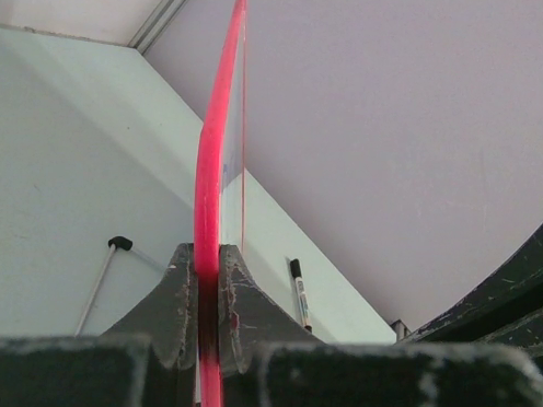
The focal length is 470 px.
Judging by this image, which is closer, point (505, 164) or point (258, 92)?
point (505, 164)

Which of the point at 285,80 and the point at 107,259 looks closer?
the point at 107,259

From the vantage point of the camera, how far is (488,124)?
79.1cm

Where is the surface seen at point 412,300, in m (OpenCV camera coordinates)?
(0.250, 0.174, 0.882)

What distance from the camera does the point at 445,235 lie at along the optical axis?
0.845 meters

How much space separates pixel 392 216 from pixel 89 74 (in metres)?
0.557

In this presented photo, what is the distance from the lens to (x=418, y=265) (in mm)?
867

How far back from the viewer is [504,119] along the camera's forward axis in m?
0.785

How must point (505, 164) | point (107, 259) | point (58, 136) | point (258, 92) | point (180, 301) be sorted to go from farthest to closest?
point (258, 92)
point (505, 164)
point (58, 136)
point (107, 259)
point (180, 301)

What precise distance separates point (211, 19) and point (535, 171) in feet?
1.987

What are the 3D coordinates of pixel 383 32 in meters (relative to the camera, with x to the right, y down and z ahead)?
(0.183, -0.283, 0.797)

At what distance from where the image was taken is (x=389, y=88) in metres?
0.813

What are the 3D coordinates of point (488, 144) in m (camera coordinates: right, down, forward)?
(0.346, -0.095, 0.798)

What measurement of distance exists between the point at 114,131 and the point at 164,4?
14.79 inches

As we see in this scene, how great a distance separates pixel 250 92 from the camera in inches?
34.28

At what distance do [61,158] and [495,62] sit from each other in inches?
26.05

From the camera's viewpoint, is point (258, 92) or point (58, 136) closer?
point (58, 136)

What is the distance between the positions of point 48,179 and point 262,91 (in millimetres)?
506

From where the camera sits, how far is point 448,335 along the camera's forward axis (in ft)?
0.663

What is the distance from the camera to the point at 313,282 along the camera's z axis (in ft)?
2.444

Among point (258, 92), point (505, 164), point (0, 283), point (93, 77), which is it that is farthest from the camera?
point (258, 92)

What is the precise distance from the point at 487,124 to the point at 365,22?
258 millimetres

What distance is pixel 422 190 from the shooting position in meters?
0.837
